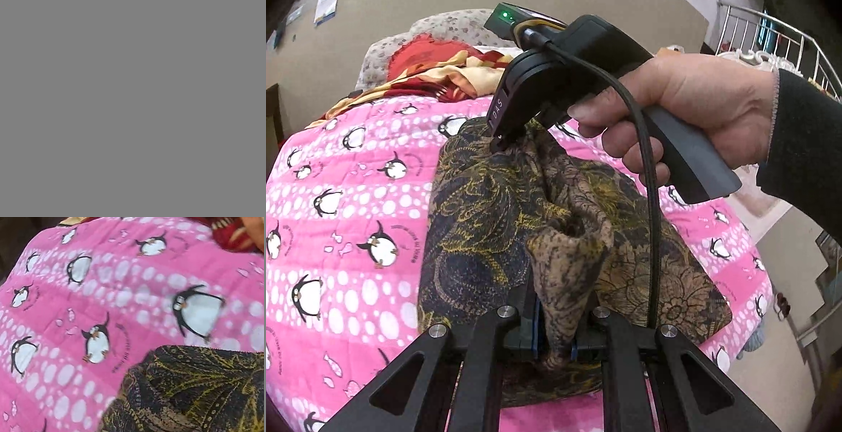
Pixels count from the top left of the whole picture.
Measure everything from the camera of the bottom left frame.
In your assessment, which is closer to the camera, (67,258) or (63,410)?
(63,410)

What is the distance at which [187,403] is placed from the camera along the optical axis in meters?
0.111

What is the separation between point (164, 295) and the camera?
21.4 cm

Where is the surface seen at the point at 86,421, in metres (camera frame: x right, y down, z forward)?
(-0.047, 0.088, 0.186)

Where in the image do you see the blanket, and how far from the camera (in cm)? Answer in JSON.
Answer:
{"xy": [147, 291], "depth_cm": 22.6}

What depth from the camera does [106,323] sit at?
243mm

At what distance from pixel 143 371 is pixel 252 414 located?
0.079 metres

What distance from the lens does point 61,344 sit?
25.4 cm

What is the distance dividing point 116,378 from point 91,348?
0.050 metres

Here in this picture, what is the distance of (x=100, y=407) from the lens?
191 mm

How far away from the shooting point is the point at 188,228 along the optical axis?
0.261m

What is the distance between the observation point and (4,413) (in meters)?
0.221

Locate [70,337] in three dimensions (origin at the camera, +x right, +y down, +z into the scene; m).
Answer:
(-0.075, 0.012, 0.255)

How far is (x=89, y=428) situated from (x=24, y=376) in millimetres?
121

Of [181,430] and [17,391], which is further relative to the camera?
[17,391]

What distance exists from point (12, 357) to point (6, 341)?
0.115ft

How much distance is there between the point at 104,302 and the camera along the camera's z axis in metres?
0.254

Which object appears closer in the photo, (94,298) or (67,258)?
(94,298)

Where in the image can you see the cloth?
(216, 395)
